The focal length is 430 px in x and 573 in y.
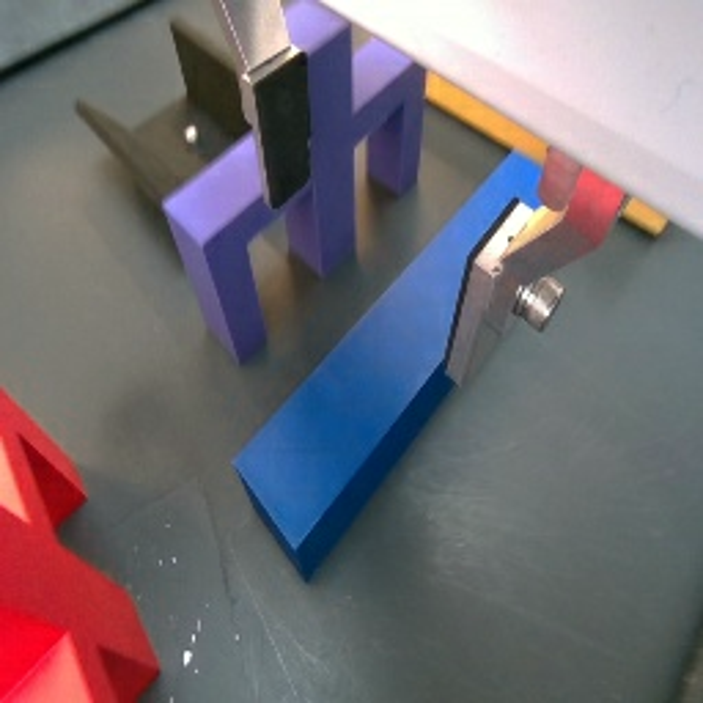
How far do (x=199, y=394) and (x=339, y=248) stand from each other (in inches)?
3.96

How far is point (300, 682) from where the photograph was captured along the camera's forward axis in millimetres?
164

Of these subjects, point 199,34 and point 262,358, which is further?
point 199,34

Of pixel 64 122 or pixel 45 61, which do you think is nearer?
pixel 64 122

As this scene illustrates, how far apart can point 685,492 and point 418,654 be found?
133 mm

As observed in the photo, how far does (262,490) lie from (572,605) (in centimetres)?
13.0

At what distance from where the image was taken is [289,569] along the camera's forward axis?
0.18 m

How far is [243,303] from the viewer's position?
211mm

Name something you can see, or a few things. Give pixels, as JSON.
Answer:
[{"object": "purple block", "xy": [286, 207]}]

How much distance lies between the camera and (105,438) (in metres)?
0.21

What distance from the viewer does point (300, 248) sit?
0.845 ft

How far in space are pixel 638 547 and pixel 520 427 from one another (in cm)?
6.0

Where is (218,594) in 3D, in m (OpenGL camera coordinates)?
(-0.053, -0.077, -0.180)

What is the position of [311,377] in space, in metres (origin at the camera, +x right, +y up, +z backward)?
(-0.014, -0.008, -0.182)

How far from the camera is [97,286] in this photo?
0.26 metres

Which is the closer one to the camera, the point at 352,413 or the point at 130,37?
the point at 352,413

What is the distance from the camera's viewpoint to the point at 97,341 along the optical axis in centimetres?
24.1

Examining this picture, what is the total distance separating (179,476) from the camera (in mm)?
204
